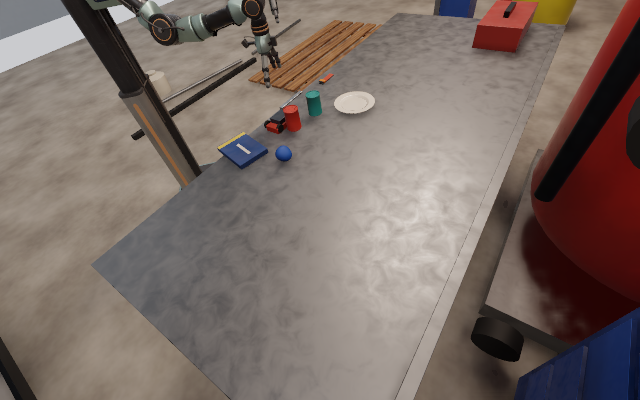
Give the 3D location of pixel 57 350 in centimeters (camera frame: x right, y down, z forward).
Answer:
(-143.8, 82.5, 163.6)

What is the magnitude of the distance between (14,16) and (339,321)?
9.478 m

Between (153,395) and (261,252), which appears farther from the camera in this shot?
(153,395)

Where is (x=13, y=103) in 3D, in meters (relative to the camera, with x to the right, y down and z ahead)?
(-4.054, -1.276, 3.949)

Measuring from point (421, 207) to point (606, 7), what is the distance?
4718 millimetres

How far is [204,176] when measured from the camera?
1.136 metres

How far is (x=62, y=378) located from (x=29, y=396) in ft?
0.577

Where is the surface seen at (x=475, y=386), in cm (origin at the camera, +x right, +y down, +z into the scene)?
(67.2, 80.6, 129.0)

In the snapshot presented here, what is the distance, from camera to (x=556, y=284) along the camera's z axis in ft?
4.631

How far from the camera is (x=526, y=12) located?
58.35 inches

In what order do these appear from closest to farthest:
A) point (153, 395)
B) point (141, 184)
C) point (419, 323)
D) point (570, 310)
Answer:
point (419, 323)
point (570, 310)
point (153, 395)
point (141, 184)

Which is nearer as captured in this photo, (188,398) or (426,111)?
(426,111)

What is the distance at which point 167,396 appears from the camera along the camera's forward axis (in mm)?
1417

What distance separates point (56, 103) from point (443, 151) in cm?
476.3

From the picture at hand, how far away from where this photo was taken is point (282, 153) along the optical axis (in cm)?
109.4

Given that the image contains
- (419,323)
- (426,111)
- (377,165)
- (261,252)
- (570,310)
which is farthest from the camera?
(570,310)

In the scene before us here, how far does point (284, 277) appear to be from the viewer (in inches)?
31.93

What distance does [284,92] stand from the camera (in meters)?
3.211

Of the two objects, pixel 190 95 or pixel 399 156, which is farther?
pixel 190 95

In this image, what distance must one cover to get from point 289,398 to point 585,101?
1.332 metres

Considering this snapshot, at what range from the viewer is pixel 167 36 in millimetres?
1001

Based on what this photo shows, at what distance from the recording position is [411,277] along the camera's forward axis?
0.765 metres

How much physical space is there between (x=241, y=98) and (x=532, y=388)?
3240mm
